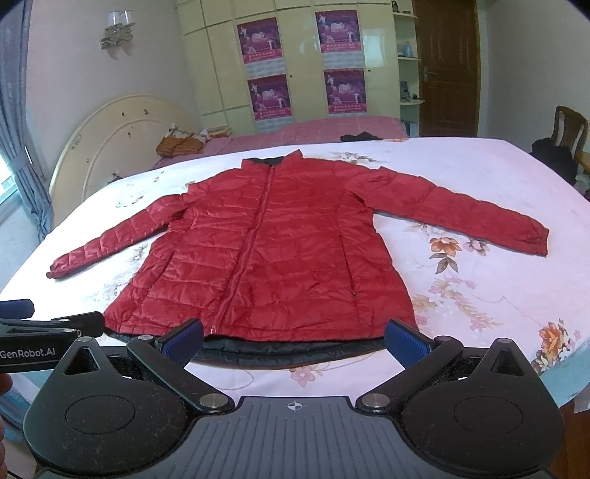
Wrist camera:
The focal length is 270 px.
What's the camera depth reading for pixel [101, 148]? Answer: 1.26m
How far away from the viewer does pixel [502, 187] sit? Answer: 0.54m
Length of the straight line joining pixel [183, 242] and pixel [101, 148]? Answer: 1.36m
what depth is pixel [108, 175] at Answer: 1.36m
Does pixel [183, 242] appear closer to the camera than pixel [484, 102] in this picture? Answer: yes
